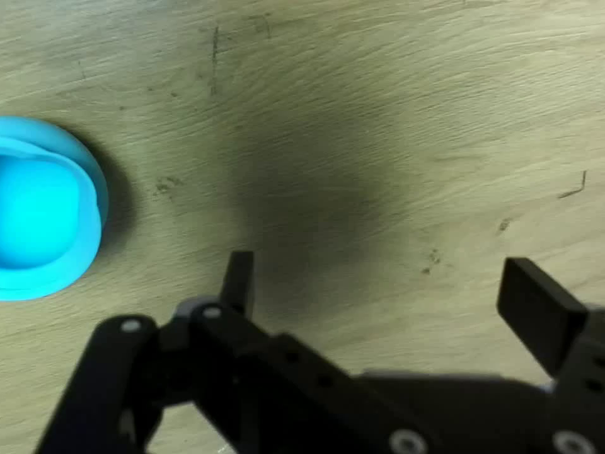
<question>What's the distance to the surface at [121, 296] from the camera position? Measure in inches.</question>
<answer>That's 14.6 in.</answer>
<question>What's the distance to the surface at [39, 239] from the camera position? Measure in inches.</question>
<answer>That's 12.0 in.</answer>
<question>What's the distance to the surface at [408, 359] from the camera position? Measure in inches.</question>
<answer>That's 19.7 in.</answer>
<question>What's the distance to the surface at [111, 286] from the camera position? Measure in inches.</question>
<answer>That's 14.4 in.</answer>
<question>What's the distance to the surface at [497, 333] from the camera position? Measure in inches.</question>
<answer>That's 20.4 in.</answer>
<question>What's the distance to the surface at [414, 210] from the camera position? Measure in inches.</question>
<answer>That's 16.2 in.</answer>
